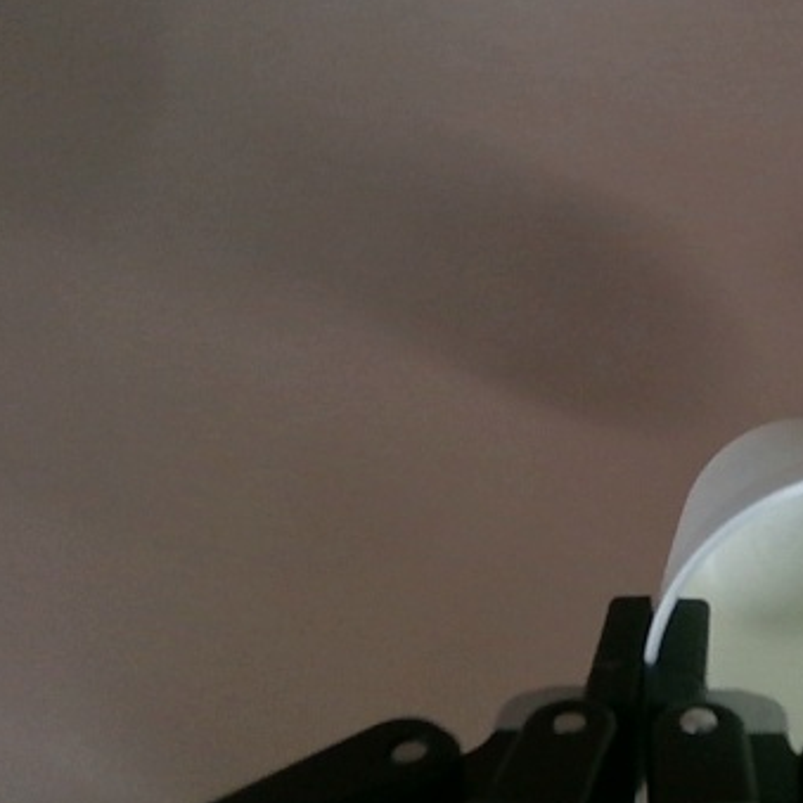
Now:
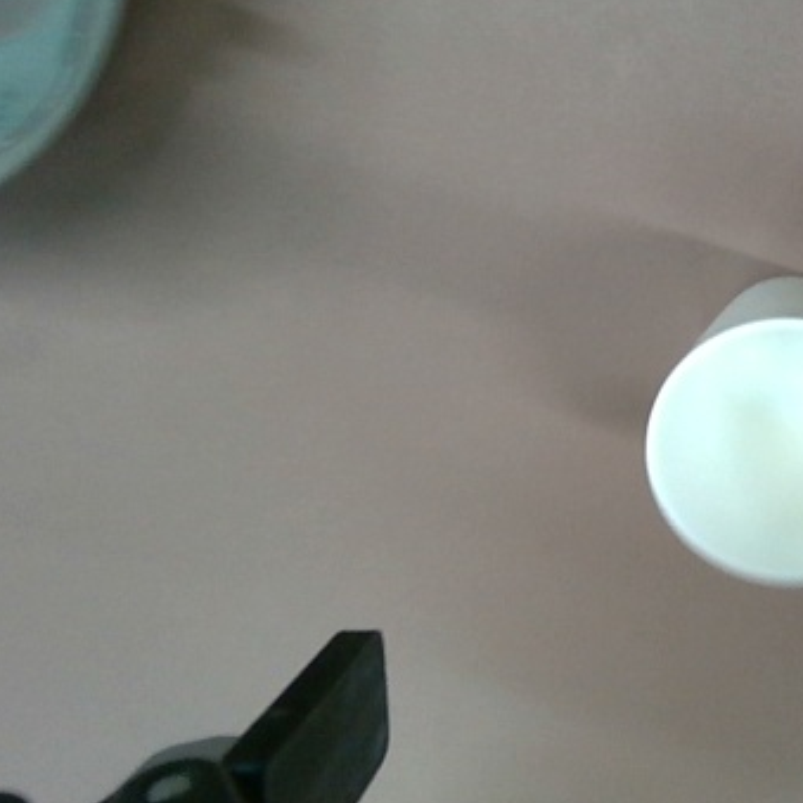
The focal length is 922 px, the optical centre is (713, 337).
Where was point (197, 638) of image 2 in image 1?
out of view
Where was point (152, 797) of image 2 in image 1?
on the gripper
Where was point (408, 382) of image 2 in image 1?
out of view
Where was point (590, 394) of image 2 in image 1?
out of view
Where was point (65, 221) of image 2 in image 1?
out of view
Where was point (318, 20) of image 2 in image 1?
out of view
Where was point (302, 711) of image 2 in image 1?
on the gripper
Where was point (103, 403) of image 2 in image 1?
out of view
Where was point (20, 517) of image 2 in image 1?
out of view
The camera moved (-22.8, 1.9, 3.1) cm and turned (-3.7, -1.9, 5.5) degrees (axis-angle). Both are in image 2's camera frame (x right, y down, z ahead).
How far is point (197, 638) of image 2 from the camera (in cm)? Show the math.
Same point in image 1: out of view, so can't triangulate
Depth by eye ≈ 39.0 cm
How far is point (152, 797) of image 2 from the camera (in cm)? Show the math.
Same point in image 1: it moves with the camera, so can't triangulate
Depth by eye ≈ 10.2 cm
